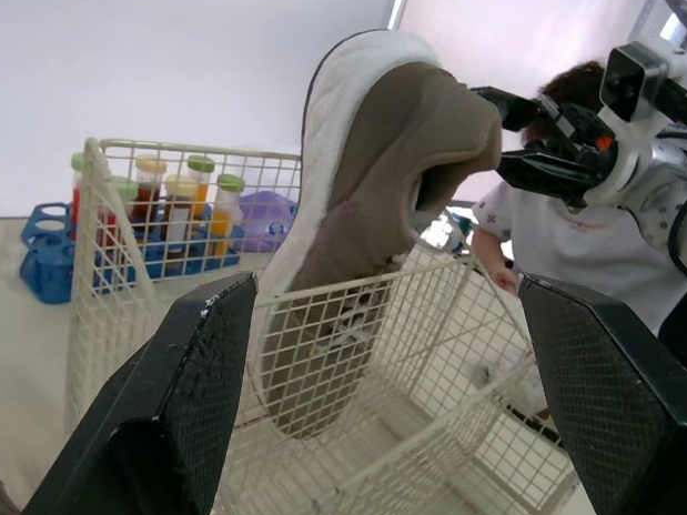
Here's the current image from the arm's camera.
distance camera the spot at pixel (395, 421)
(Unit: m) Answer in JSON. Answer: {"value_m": 0.411}
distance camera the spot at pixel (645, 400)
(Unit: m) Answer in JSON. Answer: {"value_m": 0.060}
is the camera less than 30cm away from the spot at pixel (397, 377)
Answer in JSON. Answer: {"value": false}
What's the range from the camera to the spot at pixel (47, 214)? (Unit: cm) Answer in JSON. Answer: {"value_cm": 46.9}
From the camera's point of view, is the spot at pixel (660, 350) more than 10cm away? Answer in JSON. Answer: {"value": false}
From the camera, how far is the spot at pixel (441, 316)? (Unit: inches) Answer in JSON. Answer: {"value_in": 15.1}
